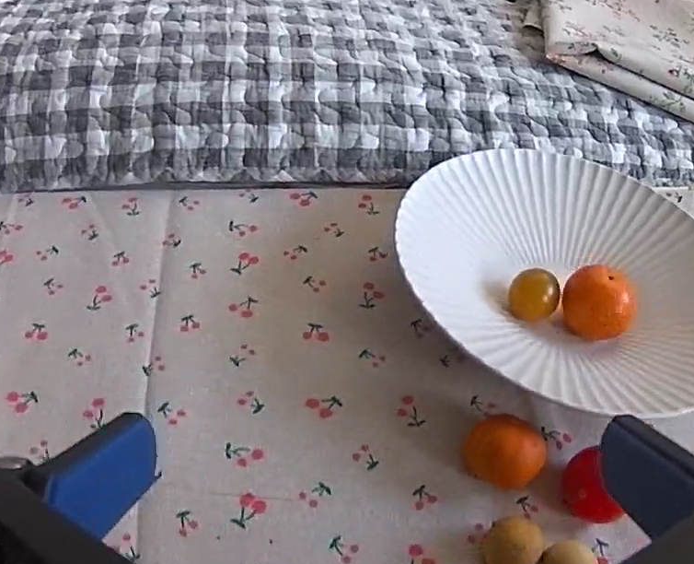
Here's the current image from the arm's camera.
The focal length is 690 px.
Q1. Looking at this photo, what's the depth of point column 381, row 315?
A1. 15.0 in

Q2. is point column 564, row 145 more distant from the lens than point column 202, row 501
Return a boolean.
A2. True

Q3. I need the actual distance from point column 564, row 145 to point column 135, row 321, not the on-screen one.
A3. 12.6 in

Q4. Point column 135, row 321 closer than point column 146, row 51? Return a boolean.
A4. True

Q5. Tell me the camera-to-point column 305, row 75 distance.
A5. 18.3 in

